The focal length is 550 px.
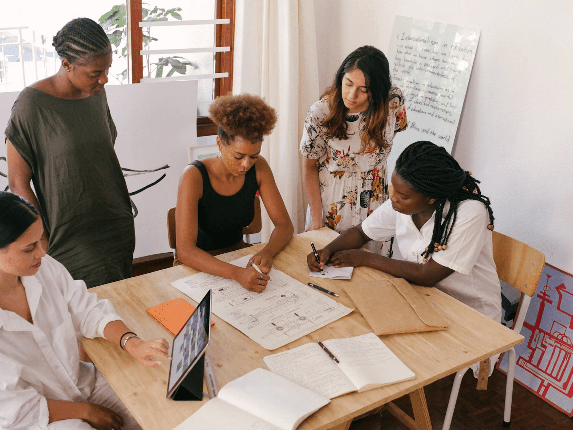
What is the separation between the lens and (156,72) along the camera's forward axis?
11.0ft

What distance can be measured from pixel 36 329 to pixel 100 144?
85 cm

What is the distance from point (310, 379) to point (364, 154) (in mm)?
1347

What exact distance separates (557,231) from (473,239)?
2.74 ft

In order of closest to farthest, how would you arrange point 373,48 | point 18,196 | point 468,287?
point 18,196
point 468,287
point 373,48

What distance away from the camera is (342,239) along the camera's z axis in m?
2.17

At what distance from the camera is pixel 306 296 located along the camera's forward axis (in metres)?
1.82

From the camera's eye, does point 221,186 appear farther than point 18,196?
Yes

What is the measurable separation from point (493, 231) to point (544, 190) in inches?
15.1

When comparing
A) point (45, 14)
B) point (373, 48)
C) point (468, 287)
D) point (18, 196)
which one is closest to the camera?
point (18, 196)

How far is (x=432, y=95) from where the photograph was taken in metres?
3.02

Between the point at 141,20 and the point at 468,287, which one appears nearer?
the point at 468,287

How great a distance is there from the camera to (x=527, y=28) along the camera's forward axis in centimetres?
250

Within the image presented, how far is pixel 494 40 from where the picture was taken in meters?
2.67

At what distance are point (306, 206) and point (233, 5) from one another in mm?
1363

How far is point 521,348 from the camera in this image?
8.88 feet

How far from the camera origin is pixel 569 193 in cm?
241

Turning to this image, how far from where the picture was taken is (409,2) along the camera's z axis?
3106 millimetres

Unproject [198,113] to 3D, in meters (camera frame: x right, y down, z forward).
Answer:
(-0.57, -0.65, 3.58)

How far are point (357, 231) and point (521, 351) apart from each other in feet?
3.82

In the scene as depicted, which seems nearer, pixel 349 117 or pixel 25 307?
pixel 25 307

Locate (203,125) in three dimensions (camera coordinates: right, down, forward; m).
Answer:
(-0.52, -0.57, 3.53)

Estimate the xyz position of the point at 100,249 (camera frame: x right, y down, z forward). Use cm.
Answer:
(-73, 14, 218)
